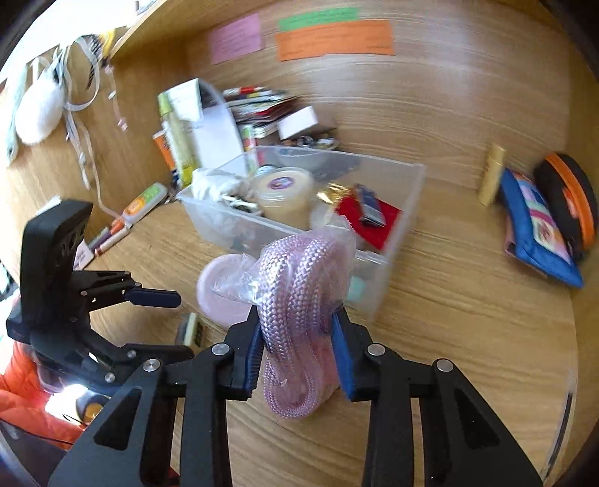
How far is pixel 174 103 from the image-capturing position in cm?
32.6

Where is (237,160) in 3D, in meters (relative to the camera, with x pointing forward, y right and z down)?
(0.323, -0.088, -0.134)

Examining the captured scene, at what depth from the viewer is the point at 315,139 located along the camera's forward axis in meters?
0.359

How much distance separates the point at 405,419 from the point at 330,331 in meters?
0.064

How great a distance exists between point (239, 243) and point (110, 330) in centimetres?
20.6

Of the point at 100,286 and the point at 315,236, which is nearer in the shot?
the point at 315,236

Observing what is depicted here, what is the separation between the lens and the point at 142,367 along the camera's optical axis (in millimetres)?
61

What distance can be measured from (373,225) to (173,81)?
55.8cm

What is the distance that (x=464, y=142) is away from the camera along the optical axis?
272 millimetres

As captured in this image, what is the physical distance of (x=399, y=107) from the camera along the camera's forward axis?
0.978ft

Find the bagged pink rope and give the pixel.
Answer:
(299, 299)

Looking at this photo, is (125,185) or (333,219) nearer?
(333,219)

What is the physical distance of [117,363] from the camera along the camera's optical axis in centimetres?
10.4

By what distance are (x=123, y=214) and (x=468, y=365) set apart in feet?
1.910

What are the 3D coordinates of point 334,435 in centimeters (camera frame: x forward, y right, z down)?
(12.3, 2.7, 13.0)

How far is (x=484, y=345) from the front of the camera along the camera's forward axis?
14.1cm

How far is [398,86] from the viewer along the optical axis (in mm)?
273

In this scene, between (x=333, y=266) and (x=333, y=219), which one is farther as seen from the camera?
(x=333, y=219)
